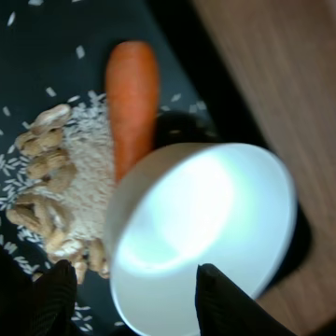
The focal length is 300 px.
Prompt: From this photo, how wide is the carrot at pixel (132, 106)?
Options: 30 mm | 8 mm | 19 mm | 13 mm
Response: 30 mm

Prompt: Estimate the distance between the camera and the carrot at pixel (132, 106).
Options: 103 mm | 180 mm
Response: 180 mm

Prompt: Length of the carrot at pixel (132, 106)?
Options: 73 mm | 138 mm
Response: 73 mm

